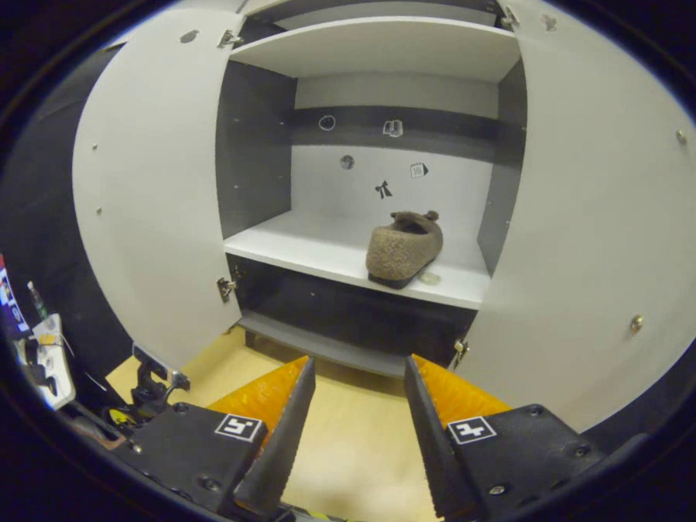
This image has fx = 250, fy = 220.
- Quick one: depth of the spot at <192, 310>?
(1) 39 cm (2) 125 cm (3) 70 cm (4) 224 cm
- 1
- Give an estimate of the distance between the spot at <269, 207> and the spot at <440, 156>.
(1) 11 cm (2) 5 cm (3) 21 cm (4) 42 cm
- 4
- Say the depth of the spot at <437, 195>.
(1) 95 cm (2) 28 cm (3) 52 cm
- 3
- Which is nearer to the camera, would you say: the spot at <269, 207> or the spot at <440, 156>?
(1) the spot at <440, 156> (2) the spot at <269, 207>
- 1
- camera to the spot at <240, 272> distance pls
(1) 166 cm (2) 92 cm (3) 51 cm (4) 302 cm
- 3
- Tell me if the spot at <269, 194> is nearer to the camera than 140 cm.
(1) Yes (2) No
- 1
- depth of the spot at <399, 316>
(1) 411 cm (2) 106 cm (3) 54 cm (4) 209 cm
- 3
